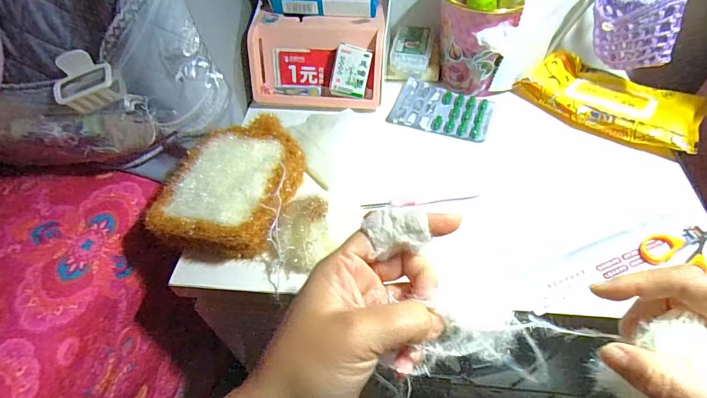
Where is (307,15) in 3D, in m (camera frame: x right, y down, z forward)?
(-0.058, -0.233, 0.503)

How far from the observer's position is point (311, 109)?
0.52 meters

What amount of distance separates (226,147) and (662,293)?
1.240 feet

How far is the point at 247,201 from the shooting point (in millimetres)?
370

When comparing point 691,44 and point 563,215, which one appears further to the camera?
point 691,44

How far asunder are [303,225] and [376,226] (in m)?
0.12

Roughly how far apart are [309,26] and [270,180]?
0.740 ft

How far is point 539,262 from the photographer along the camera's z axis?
1.159ft

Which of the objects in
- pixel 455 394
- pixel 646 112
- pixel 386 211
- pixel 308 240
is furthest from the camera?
pixel 455 394

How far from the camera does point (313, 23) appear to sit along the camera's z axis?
1.626ft

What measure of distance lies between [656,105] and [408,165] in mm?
299

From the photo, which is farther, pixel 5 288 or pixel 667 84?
pixel 667 84

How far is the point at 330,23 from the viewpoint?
49.4cm

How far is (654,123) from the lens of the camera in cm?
42.0

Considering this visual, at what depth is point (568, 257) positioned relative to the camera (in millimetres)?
356

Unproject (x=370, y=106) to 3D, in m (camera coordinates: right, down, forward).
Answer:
(0.021, -0.116, 0.496)

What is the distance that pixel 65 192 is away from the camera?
16.77 inches

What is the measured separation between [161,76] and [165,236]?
0.15 metres

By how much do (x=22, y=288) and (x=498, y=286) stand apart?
41.2cm

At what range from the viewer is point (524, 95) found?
19.80 inches

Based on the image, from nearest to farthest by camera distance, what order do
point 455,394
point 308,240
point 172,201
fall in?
point 308,240 < point 172,201 < point 455,394

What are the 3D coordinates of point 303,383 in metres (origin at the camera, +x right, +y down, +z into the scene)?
(-0.024, 0.091, 0.200)
